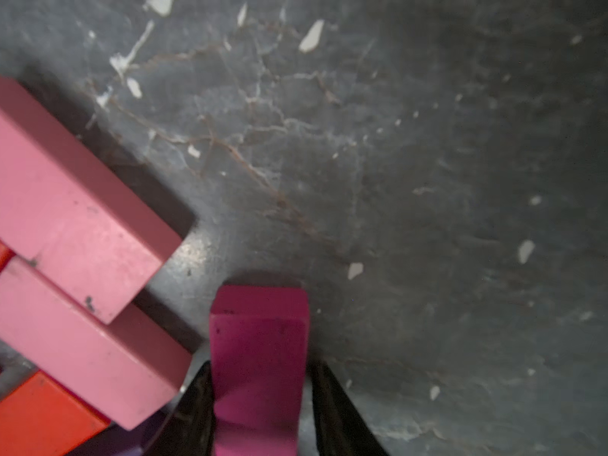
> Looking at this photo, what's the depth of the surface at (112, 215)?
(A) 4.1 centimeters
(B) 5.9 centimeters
B
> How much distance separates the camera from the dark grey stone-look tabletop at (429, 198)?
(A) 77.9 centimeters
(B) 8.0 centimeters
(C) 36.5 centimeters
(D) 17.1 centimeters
B
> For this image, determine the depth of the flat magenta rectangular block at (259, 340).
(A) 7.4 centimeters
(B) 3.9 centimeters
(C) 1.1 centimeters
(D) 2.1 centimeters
A
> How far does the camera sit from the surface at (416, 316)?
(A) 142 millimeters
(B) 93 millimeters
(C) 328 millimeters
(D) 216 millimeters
B
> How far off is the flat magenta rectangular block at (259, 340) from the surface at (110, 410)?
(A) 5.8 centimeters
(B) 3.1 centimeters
A
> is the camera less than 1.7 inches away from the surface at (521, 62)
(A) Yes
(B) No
B
